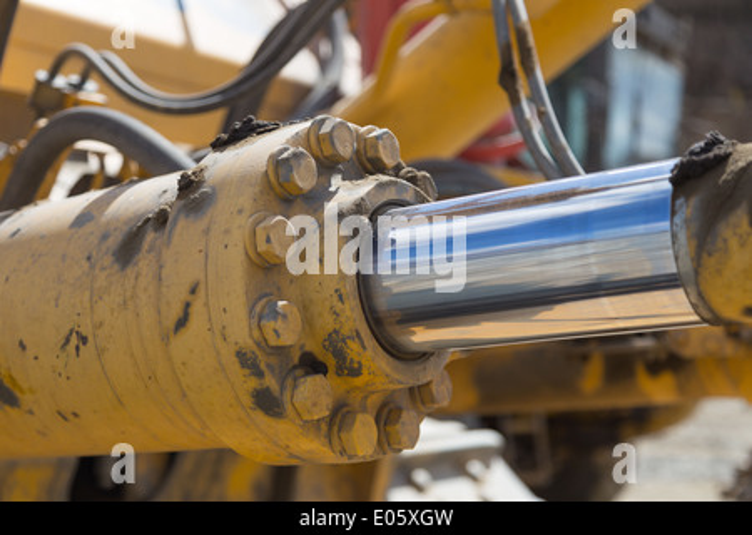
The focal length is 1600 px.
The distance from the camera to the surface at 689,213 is 0.928 meters.
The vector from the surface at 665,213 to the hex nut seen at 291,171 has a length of 0.245 meters.
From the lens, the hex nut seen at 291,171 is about 1.032 meters away.
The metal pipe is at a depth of 0.984 meters.
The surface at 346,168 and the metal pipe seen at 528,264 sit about 0.172 meters from each other.
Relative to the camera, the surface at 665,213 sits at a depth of 0.939 meters.
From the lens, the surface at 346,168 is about 1.094 meters away.
